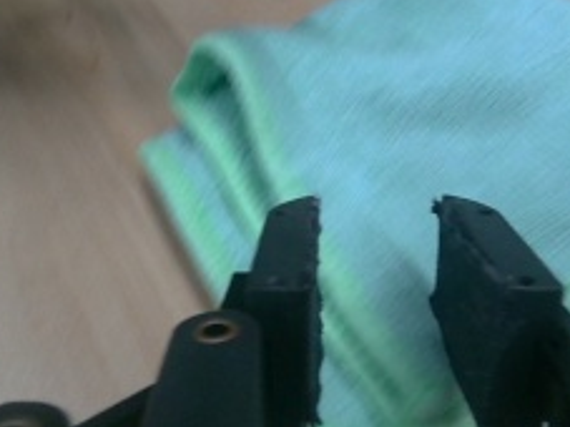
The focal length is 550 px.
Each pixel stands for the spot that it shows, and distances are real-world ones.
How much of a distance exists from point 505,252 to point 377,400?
3.4 cm

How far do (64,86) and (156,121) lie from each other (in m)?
0.048

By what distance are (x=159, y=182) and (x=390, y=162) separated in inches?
2.55

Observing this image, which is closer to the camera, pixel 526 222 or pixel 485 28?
pixel 526 222

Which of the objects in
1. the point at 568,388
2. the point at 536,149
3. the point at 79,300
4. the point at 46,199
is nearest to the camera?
the point at 568,388

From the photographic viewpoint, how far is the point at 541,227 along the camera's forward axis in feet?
0.326

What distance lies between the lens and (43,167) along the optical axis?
19.0 cm

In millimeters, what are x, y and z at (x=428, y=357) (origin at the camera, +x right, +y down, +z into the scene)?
(24, 25, 91)

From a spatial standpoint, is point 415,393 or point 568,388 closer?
point 568,388

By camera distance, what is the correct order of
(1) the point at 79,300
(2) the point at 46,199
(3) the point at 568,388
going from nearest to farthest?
(3) the point at 568,388 < (1) the point at 79,300 < (2) the point at 46,199

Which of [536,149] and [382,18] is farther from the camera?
[382,18]

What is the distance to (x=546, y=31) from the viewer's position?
0.129 metres

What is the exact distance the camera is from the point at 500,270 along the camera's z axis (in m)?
0.071

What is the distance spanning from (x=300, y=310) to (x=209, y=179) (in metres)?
0.077

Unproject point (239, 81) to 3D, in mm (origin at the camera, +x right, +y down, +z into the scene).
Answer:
(-11, -32, 133)

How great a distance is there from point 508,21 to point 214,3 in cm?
13.3

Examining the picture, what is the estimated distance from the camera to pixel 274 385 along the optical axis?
0.073 metres

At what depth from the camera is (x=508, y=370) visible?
0.226 feet

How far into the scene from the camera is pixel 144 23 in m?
0.230

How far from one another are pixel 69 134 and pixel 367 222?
0.131 m

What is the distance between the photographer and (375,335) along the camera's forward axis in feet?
0.311

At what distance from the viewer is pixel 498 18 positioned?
0.449 ft

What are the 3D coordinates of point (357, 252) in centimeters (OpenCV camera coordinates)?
(1.4, 0.7, 10.4)
